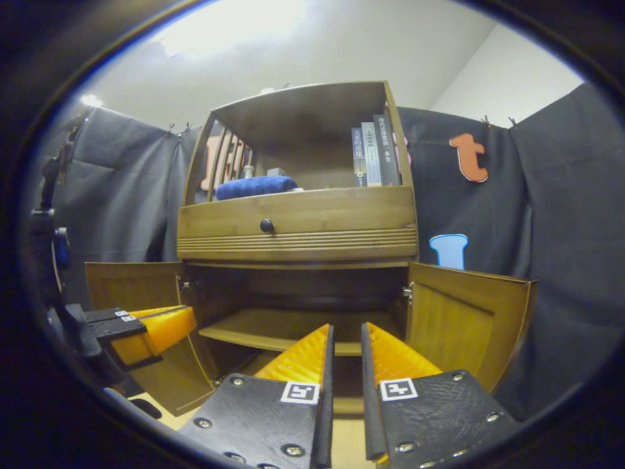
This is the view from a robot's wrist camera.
nearer to lens (the surface at (344, 159) / the surface at (411, 374)): the surface at (411, 374)
the surface at (490, 238) depth estimate: 63 centimetres
front-most of the surface at (270, 124), the surface at (305, 155): the surface at (270, 124)
